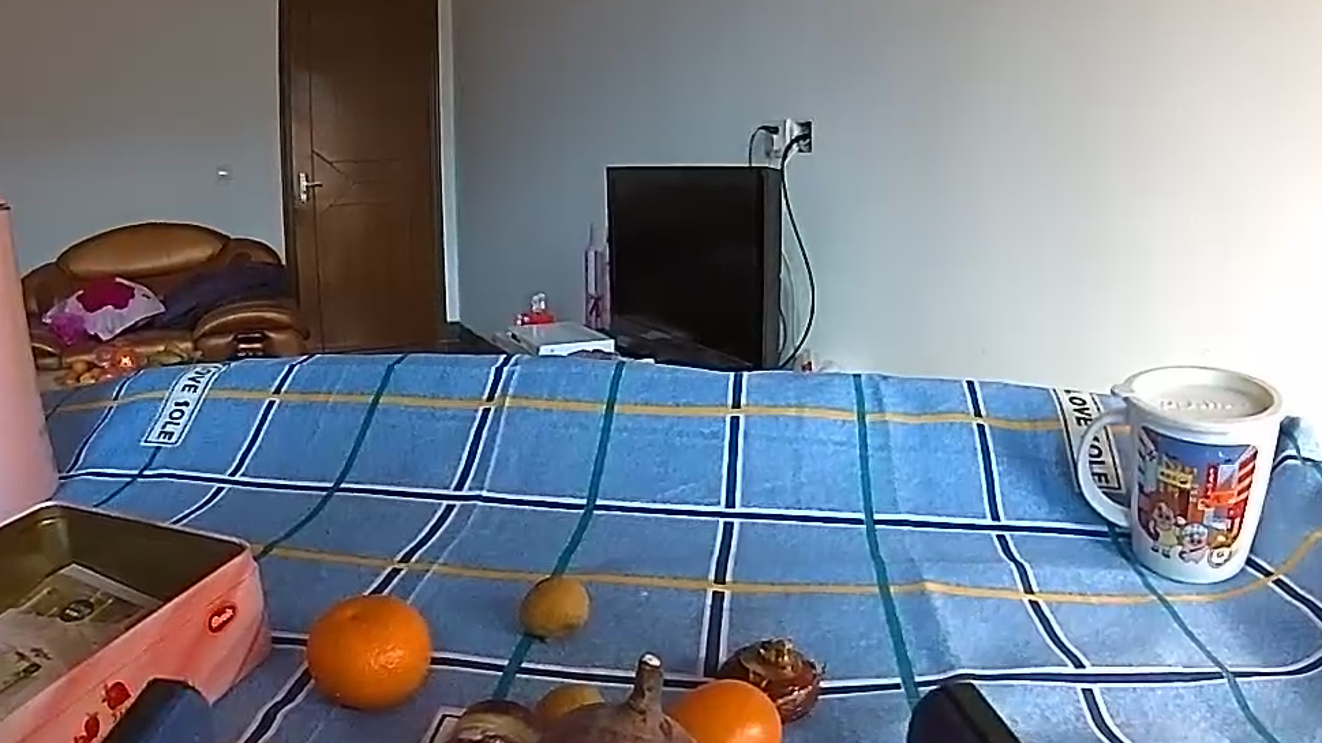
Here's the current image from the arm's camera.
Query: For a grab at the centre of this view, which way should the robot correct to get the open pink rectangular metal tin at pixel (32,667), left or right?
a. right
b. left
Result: b
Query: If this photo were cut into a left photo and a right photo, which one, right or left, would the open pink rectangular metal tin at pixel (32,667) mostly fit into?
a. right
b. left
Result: b
